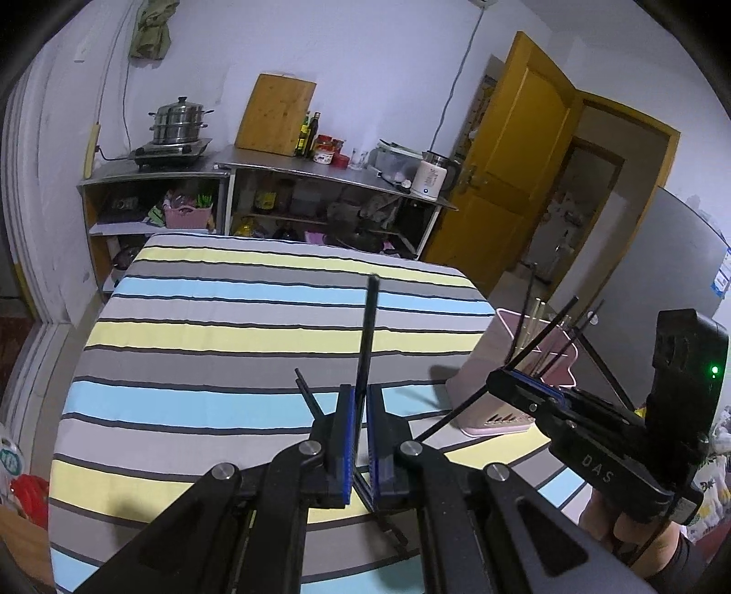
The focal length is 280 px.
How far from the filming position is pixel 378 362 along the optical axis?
0.382m

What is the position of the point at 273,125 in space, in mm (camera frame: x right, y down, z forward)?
(-451, -993, 1139)

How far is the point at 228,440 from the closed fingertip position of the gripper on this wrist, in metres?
0.191

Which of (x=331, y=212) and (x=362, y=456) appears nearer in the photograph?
(x=362, y=456)

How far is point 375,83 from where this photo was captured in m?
1.152

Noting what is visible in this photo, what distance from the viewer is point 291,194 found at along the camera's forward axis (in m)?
1.379

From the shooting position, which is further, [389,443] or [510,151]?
[510,151]

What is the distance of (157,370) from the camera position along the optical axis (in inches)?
10.19

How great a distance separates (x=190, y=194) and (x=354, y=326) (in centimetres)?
104.9

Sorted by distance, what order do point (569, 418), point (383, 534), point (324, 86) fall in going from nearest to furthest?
1. point (569, 418)
2. point (383, 534)
3. point (324, 86)

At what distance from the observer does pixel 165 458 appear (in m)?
0.196

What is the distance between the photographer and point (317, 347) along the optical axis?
0.370 m

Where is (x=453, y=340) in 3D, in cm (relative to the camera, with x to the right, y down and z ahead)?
(16.3, 3.7, 47.8)

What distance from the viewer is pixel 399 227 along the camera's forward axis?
170.3 centimetres

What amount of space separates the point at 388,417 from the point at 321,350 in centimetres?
27.9

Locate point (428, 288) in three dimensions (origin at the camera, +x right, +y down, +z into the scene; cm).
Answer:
(14.6, -6.7, 59.7)

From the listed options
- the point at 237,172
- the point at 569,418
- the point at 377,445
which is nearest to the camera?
the point at 377,445

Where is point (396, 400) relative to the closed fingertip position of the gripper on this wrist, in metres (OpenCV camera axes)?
(0.044, 0.067, 0.212)

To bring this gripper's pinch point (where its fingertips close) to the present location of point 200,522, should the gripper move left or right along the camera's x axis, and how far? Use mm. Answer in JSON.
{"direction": "left", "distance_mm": 37}

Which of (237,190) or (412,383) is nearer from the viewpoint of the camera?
(412,383)

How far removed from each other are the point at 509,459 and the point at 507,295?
266.9cm

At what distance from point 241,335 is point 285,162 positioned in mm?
1079

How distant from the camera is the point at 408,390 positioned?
0.360 metres

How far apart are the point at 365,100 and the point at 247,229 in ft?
3.268

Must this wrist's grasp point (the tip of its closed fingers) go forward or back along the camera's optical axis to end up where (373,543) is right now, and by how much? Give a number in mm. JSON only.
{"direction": "forward", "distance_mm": 71}

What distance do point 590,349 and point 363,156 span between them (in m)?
1.518

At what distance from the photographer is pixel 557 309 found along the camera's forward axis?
2.554 meters
